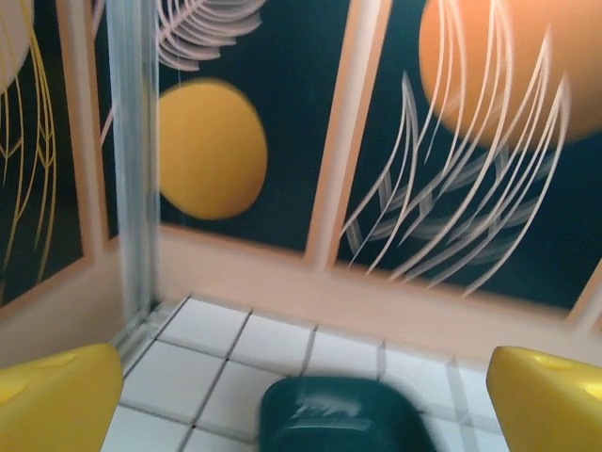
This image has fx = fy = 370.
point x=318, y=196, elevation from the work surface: 20.2 centimeters
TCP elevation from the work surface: 29.4 centimeters
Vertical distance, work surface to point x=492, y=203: 23.8 centimeters
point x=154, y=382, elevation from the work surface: 0.0 centimeters
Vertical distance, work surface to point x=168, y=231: 10.3 centimeters
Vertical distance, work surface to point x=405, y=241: 16.7 centimeters
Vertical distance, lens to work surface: 36.4 centimeters
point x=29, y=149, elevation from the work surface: 24.8 centimeters
